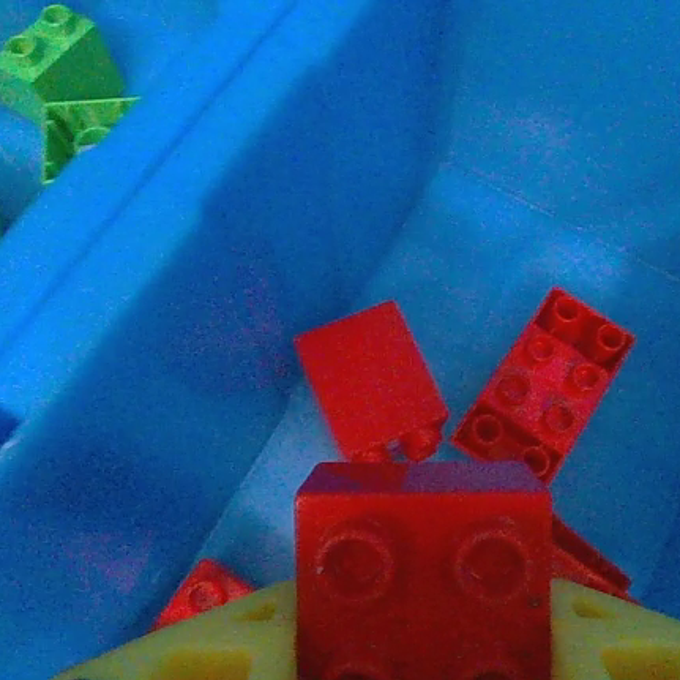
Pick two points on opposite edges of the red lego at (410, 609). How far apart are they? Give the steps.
Actual span ≈ 3.0 cm
Edge pixels: (298, 609), (548, 609)
Span in the image = 548 − 298 = 250 px
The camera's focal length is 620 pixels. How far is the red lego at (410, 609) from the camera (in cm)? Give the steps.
Depth = focal length × actual span / span in the image = 620 × 3.0 / 250 = 7.4 cm
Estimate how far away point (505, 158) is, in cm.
21.7
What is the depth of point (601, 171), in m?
0.201
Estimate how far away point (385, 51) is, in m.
0.136
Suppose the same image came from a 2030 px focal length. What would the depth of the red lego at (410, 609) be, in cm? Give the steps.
Depth = focal length × actual span / span in the image = 2030 × 3.0 / 250 = 24.4 cm
